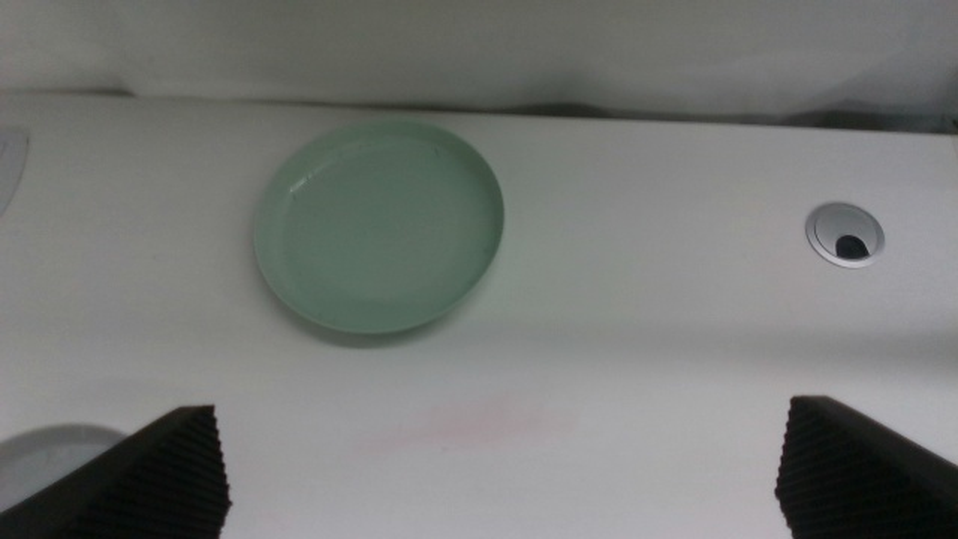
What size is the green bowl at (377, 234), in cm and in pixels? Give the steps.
True size ≈ 19.1 cm
Edges: (255, 226), (502, 226)
Size in the image = 502 - 255 = 247 px
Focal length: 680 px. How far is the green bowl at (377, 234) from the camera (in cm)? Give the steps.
Depth = focal length × true size / size in the image = 680 × 19.1 / 247 = 52.6 cm
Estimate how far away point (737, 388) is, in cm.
45.7
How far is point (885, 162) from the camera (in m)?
0.548
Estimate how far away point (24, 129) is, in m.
0.592
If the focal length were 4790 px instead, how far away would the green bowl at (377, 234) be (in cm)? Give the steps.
Depth = focal length × true size / size in the image = 4790 × 19.1 / 247 = 370.4 cm
